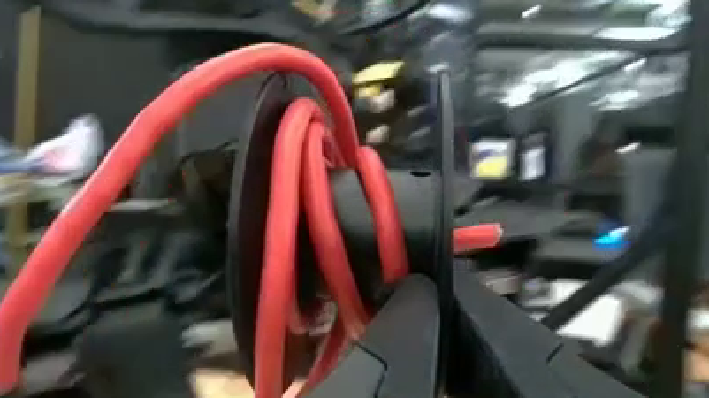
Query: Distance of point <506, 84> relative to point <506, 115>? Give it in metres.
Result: Around 0.19 meters.
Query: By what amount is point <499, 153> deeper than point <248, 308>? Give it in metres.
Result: It's 3.35 meters farther away.
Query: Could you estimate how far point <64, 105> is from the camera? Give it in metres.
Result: Around 3.46 meters.
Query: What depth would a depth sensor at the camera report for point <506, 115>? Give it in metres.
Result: Around 3.45 meters.
